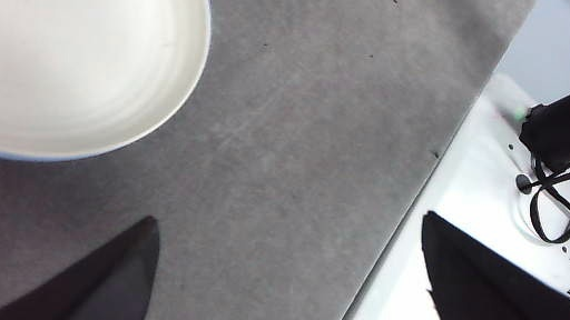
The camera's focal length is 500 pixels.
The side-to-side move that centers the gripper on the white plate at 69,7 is 137 millimeters to the left.
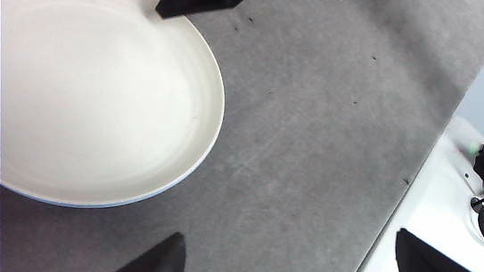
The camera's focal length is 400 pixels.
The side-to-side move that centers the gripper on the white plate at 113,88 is 145 millimeters to the left.
